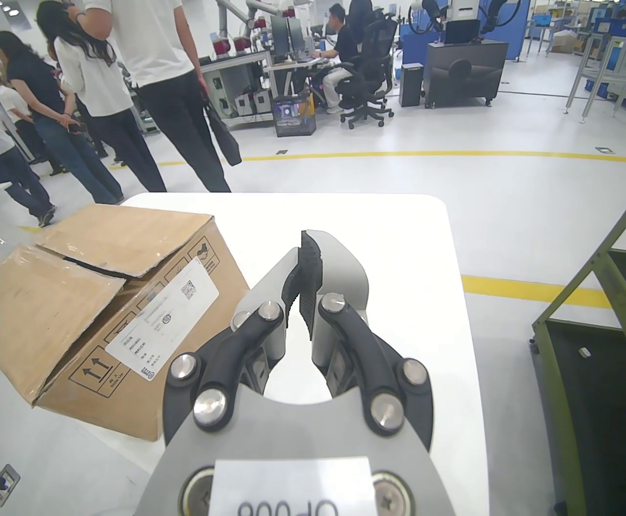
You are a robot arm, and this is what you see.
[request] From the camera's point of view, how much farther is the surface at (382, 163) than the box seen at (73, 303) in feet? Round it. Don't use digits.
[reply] six feet
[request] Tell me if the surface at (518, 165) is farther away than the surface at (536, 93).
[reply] no
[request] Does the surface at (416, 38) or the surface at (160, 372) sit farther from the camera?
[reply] the surface at (416, 38)
